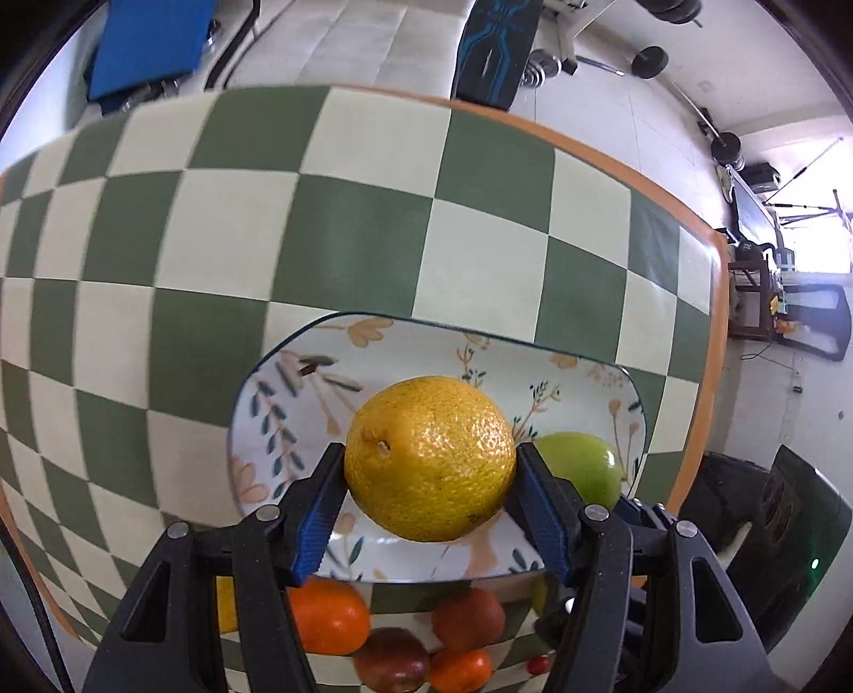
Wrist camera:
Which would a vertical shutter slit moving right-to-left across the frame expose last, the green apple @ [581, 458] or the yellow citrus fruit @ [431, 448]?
the yellow citrus fruit
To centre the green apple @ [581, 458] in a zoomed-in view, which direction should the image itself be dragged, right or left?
left
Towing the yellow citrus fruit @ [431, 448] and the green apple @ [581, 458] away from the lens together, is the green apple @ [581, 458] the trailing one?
no
